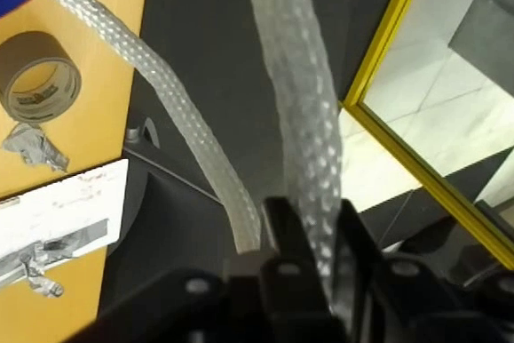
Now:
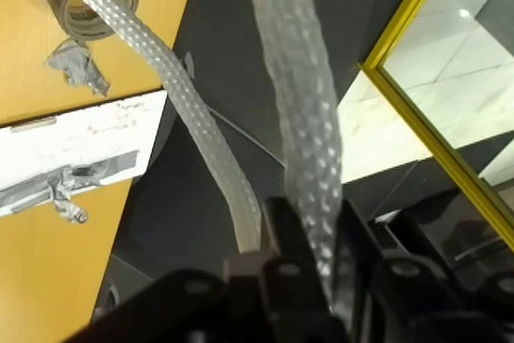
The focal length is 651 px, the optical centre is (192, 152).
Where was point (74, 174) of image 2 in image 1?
[45, 249]
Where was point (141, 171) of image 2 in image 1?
[114, 238]
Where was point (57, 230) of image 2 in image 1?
[35, 306]
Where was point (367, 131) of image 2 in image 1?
[356, 167]
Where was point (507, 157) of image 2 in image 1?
[503, 177]
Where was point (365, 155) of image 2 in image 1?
[359, 189]
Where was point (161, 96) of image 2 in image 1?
[122, 165]
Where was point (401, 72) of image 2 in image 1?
[383, 105]
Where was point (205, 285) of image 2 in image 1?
on the gripper
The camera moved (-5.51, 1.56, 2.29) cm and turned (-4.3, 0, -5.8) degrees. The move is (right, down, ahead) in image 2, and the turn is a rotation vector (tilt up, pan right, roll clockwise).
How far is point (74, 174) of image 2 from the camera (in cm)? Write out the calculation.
Same point in image 1: (45, 249)
Lens distortion: small
Without the rotation = (45, 249) rotated by (4.3, 0, 5.8) degrees = (40, 184)
Shift in x = 40 - 74 = -34 px
Pixels from centre = 40 - 192 = -152 px
Depth = (focal length * move right - pixels from centre * move ahead) / shift = (651 * (-5.51) - (-152) * 2.29) / (-34) = (-3587.01 - (-348.08)) / (-34) = -3238.93 / (-34) = 95.3 cm
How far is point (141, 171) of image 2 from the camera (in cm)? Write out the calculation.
Same point in image 1: (114, 238)
Lens distortion: small
Without the rotation = (114, 238) rotated by (4.3, 0, 5.8) degrees = (109, 181)
Shift in x = 109 - 141 = -32 px
Pixels from centre = 109 - 192 = -83 px
Depth = (focal length * move right - pixels from centre * move ahead) / shift = (651 * (-5.51) - (-83) * 2.29) / (-32) = (-3587.01 - (-190.07)) / (-32) = -3396.94 / (-32) = 106.2 cm
